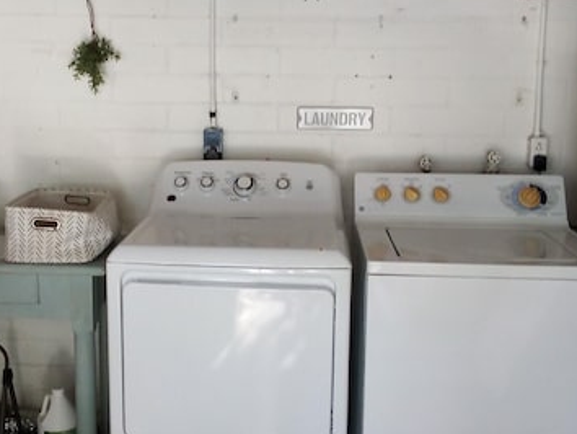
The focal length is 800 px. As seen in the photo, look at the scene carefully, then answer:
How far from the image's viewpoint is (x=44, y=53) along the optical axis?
283 centimetres

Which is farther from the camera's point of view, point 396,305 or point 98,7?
point 98,7

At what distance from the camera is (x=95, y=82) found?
279 cm

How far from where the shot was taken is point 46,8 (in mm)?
2800

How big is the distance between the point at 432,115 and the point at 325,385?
1.12 meters

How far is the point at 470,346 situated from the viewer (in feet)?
7.23

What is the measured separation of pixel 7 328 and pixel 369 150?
1515 mm

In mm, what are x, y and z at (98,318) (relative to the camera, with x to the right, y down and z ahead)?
(-616, 330, 2563)

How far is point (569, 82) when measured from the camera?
284 centimetres

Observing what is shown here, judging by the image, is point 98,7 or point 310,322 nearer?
point 310,322

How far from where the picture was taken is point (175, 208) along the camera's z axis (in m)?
2.72

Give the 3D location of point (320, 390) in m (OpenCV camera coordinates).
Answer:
(0.09, 0.48, 2.23)

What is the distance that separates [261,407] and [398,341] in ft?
1.37

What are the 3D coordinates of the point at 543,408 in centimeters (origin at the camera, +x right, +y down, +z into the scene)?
(69, 52, 224)

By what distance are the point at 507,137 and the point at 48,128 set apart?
5.41ft

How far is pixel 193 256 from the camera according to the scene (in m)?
2.18

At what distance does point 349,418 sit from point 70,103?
1474mm

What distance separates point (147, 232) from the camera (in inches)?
94.4

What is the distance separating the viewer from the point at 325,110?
285 cm

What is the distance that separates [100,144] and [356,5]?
3.40 feet
